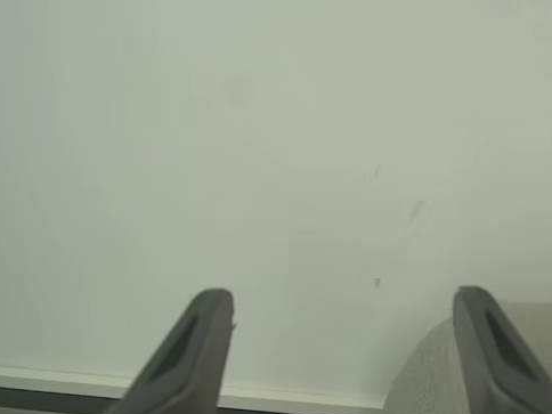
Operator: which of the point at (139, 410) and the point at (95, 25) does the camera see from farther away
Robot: point at (95, 25)
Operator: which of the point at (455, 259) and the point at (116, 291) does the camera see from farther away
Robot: point at (116, 291)
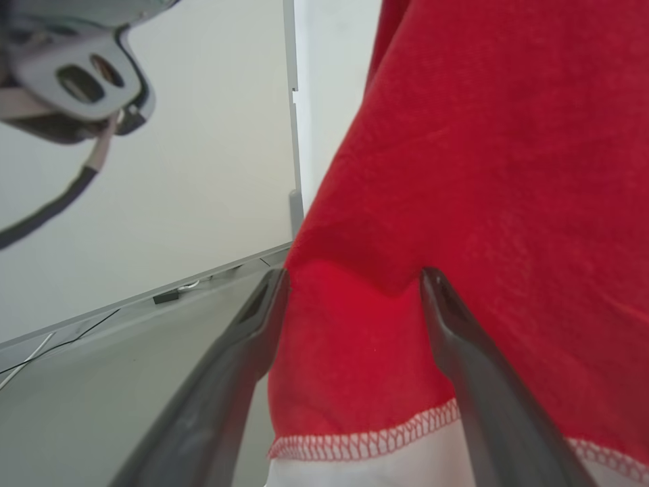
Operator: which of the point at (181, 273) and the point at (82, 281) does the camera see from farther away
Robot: point at (181, 273)
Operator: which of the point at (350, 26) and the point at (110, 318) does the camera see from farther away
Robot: point at (110, 318)
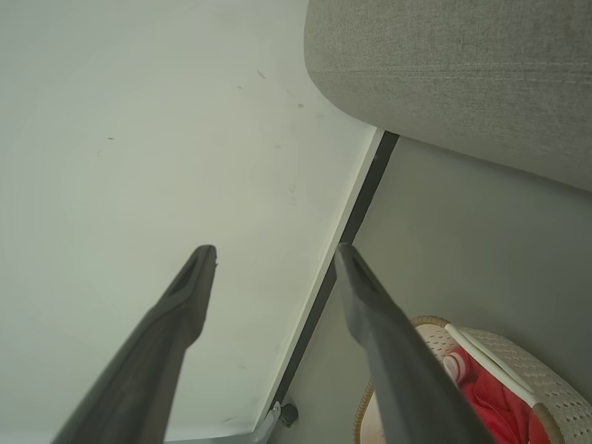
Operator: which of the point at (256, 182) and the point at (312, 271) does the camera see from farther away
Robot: point at (312, 271)
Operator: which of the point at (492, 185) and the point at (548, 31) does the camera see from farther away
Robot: point at (492, 185)
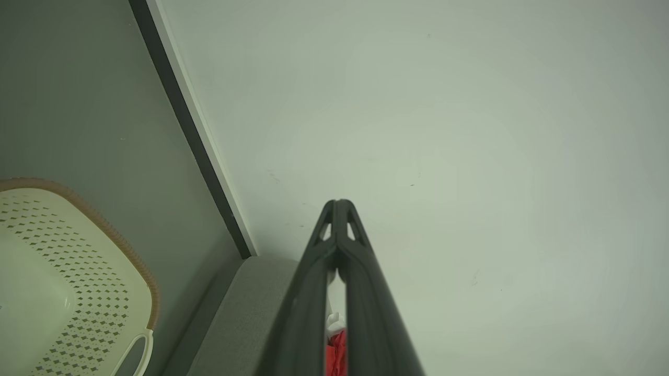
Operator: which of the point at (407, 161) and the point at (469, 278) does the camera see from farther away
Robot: point at (469, 278)
